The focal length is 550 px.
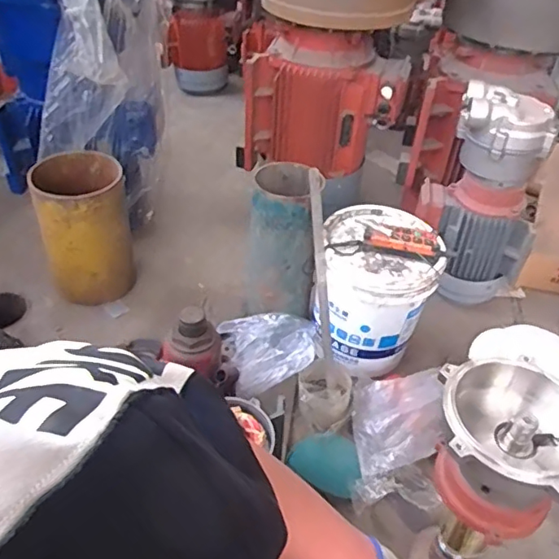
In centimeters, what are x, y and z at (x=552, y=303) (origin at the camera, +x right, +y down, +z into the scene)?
(75.7, 6.6, 150.4)

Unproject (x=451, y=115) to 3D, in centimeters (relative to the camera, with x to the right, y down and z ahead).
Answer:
(46.6, -44.4, 148.0)

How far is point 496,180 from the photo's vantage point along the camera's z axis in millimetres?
1267

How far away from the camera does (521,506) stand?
71.5cm

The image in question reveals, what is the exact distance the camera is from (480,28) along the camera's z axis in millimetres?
1306

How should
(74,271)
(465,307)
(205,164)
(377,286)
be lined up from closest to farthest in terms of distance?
(377,286)
(74,271)
(465,307)
(205,164)

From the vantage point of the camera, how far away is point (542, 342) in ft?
4.613

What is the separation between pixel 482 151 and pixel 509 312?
512 mm

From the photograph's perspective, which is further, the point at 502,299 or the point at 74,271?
the point at 502,299

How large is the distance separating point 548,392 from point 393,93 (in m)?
1.004

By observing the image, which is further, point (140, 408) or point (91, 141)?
point (91, 141)

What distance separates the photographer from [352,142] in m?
1.589

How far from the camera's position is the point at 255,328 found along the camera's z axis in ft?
4.188

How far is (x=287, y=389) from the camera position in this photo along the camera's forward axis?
1202mm

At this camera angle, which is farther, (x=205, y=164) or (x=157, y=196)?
(x=205, y=164)

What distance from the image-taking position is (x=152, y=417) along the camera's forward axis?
0.726 feet

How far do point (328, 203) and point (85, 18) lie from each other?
789 mm

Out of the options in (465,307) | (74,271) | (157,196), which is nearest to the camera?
(74,271)

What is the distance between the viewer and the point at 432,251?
1.141m

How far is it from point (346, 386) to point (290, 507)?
2.263 ft

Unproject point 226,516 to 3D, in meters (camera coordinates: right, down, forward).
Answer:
(-0.024, 0.106, 0.242)

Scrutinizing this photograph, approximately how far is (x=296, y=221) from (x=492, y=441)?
1.915 feet
